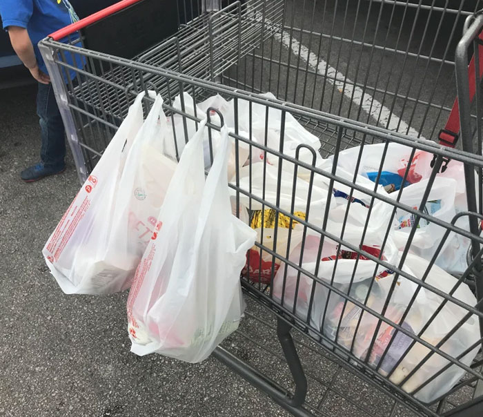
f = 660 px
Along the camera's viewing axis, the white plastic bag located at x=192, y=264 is 128 cm out.
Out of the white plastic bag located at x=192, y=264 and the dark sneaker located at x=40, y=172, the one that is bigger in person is the white plastic bag.
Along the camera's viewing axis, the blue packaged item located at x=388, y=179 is 166 cm out.
